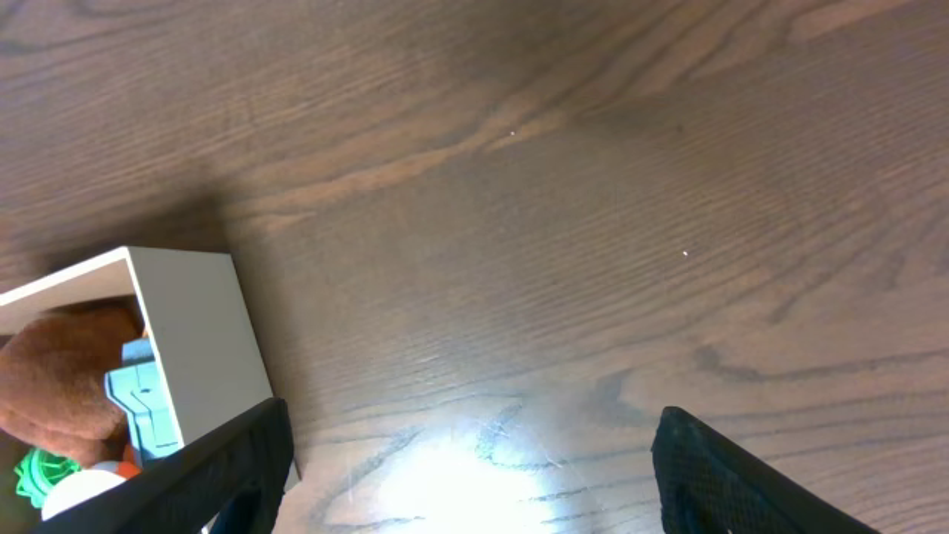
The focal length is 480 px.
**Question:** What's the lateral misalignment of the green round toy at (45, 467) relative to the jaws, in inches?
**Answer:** Left: 11.9 in

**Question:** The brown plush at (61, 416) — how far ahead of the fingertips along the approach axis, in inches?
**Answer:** 6.4 in

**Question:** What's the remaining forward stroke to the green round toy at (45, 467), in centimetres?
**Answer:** 17.4 cm

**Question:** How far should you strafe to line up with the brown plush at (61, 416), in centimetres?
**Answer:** Left: 26.3 cm

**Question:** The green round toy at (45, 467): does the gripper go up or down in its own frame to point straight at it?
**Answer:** Down

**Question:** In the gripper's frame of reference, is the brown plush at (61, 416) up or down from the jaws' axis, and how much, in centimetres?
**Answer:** Down: 14.4 cm

